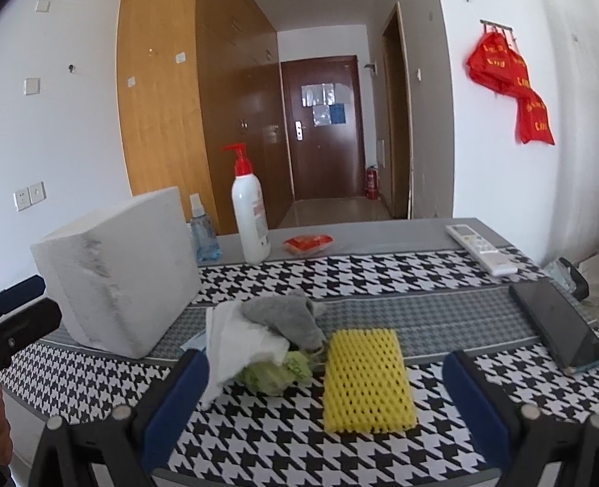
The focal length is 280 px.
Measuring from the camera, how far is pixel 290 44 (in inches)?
127.85

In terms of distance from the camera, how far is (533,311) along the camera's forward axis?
0.234m

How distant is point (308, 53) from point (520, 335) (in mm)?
4115

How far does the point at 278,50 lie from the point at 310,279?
4.021 meters

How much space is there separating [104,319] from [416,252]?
1.516 feet

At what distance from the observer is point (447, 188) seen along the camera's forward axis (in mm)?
1335

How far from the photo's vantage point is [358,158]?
12.412 feet

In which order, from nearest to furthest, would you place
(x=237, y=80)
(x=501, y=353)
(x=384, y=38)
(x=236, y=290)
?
(x=501, y=353) → (x=236, y=290) → (x=237, y=80) → (x=384, y=38)

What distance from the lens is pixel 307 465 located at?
0.505 ft

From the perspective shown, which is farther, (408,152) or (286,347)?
(408,152)

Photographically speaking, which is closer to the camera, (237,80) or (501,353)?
(501,353)

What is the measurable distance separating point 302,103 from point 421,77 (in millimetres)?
2410

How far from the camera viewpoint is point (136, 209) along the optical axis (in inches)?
11.38

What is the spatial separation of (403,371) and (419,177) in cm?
189.8

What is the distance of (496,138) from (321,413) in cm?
149.1

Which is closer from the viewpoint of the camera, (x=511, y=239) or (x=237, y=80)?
(x=511, y=239)

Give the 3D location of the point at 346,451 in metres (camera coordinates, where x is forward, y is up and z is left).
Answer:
(0.160, -0.148, -0.031)

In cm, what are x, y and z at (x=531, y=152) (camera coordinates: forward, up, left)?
(108.1, 53.8, -122.6)

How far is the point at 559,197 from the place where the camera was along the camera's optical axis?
113.1cm

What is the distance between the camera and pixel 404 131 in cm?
251.2

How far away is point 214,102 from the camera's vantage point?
1.524 meters

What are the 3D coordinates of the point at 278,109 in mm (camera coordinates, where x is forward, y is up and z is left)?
(3318, 1704, 293)

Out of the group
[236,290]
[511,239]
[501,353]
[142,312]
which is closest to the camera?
[501,353]
